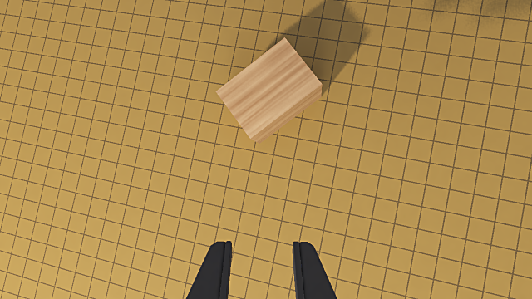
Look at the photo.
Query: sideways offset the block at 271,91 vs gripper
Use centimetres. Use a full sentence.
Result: In the left-right direction, the block at 271,91 is displaced from the claw by 0.4 centimetres to the right.
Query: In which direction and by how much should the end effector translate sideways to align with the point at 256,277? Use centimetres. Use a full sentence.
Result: The lateral offset of the point at 256,277 from the gripper fingertips is 0.5 centimetres to the left.
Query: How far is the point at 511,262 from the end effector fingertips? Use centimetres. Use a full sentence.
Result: The gap between the jaw tips and the point at 511,262 is about 15.8 centimetres.
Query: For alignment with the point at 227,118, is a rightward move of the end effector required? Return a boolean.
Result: False
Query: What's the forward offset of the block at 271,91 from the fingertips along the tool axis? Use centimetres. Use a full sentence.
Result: Measured along the approach axis, the fingertips are short of the block at 271,91 by 9.3 centimetres.
